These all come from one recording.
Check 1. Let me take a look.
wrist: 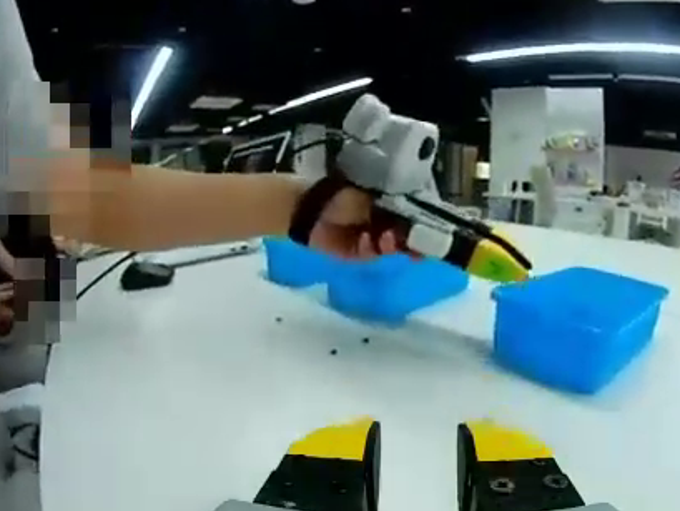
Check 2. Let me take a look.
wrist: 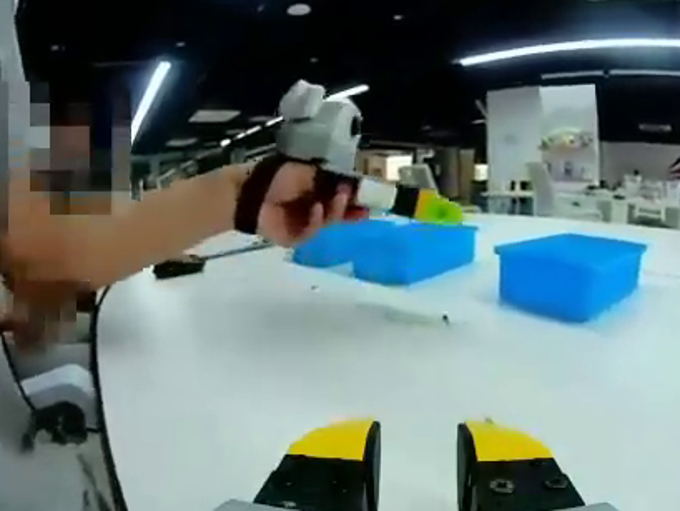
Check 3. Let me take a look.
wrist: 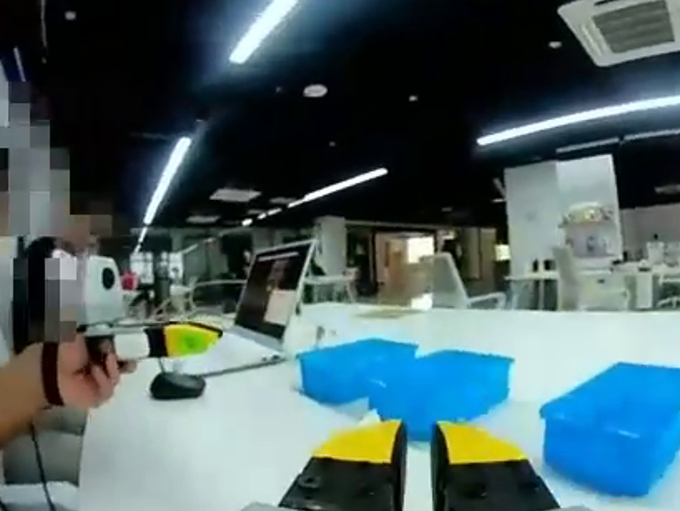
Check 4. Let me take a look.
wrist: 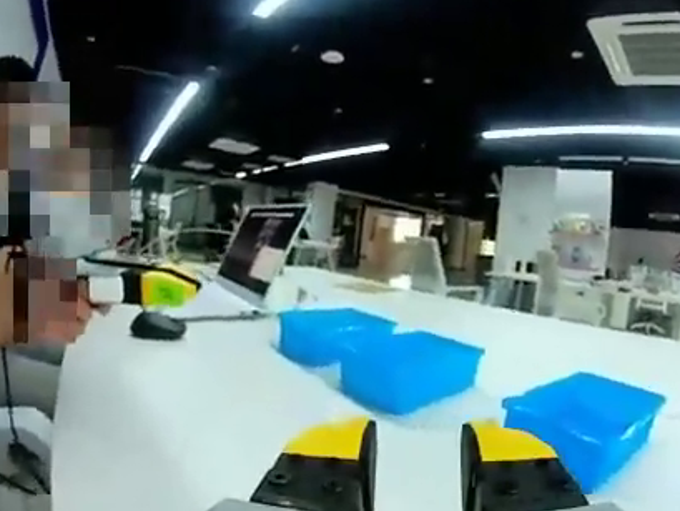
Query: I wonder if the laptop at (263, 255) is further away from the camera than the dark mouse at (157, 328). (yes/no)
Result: Yes
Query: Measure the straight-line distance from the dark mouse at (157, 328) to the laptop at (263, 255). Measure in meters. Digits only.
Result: 0.359
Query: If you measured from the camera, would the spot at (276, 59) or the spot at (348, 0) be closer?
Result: spot at (348, 0)
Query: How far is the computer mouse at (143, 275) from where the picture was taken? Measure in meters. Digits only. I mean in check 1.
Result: 0.501
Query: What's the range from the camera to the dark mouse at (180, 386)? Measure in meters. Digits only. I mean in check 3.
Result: 0.483
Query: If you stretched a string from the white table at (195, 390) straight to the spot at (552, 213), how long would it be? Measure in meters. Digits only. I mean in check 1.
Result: 2.337
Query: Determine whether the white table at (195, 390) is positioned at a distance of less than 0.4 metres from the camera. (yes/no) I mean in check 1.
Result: Yes
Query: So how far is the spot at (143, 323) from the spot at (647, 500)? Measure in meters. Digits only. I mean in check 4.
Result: 0.660
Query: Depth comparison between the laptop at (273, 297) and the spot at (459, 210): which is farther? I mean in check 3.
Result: spot at (459, 210)
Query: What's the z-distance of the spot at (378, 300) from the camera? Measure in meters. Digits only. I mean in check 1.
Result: 0.361
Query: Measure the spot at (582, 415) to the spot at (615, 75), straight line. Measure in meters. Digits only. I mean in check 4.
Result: 2.797
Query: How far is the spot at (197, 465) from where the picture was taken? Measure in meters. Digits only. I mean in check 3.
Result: 0.291
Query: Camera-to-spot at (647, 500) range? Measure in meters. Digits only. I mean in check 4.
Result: 0.145
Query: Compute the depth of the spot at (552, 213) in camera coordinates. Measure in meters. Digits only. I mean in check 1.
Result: 1.993
